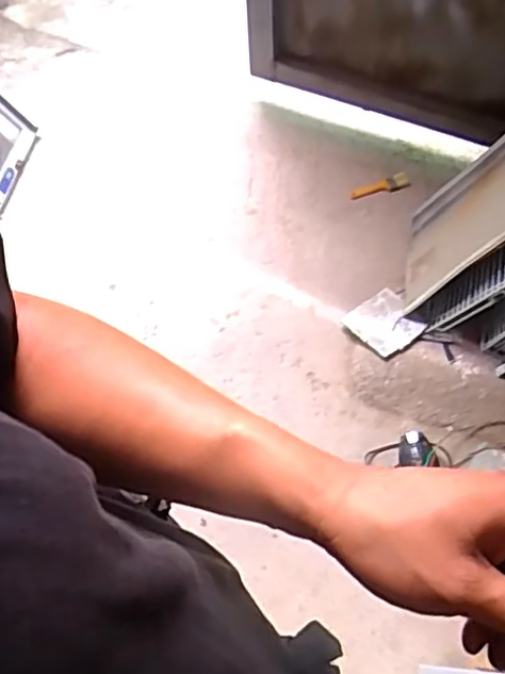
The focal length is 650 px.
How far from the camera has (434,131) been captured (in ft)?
5.656

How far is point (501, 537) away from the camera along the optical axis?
0.277 meters

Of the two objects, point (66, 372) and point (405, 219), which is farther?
point (405, 219)

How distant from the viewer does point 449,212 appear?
5.064 feet

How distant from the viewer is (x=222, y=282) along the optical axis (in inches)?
65.11

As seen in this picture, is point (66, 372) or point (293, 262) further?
point (293, 262)

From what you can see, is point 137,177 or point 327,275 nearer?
point 327,275

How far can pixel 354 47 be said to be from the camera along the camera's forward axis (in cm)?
166.4

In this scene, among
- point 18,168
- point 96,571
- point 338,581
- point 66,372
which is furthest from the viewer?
point 18,168

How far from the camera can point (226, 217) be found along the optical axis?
5.677 feet

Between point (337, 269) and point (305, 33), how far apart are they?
63.4cm

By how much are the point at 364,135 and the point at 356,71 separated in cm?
19.1

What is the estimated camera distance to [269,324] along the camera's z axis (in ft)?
5.162

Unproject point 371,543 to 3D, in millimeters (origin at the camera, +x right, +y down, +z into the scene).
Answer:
(52, 91, 282)

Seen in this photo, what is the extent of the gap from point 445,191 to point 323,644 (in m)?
1.317

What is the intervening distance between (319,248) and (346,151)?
34.3 cm

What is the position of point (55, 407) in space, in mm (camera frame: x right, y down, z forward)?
(-103, 37, 349)

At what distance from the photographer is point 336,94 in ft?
5.824

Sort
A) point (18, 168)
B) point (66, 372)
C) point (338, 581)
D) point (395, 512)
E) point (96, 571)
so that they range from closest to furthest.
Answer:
point (96, 571), point (395, 512), point (66, 372), point (338, 581), point (18, 168)

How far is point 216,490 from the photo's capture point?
0.337 metres

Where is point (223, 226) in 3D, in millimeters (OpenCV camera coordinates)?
(-76, -295, 1725)

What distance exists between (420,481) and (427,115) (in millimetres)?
1599

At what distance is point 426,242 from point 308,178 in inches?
14.85
